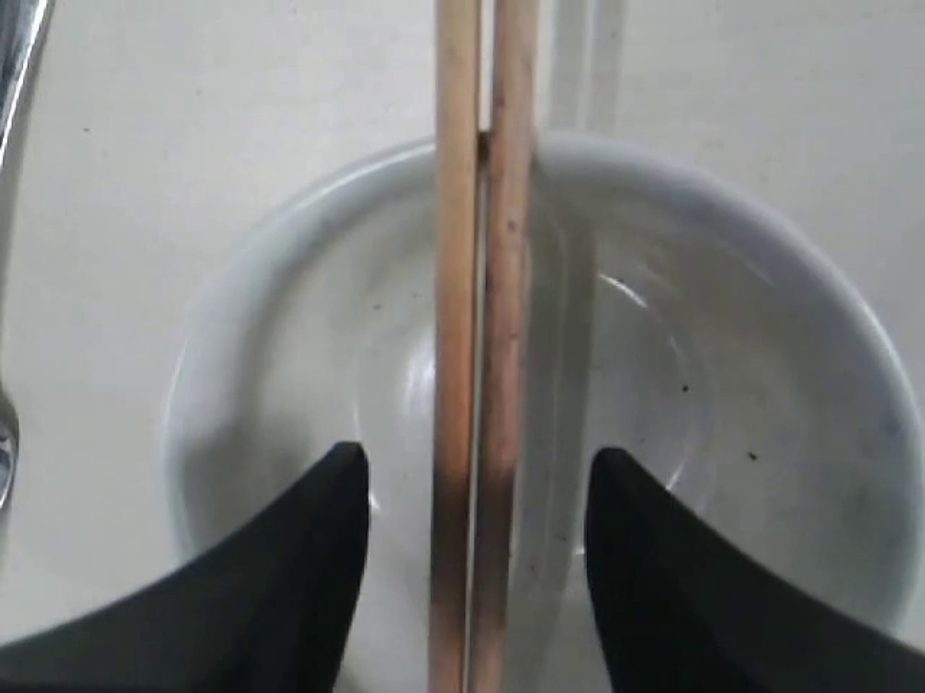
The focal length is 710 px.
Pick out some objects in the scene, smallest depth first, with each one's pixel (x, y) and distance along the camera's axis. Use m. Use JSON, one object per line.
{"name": "wooden chopstick", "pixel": [510, 140], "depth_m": 0.096}
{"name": "wooden chopstick", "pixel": [467, 211], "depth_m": 0.097}
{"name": "white bowl", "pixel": [678, 321], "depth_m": 0.153}

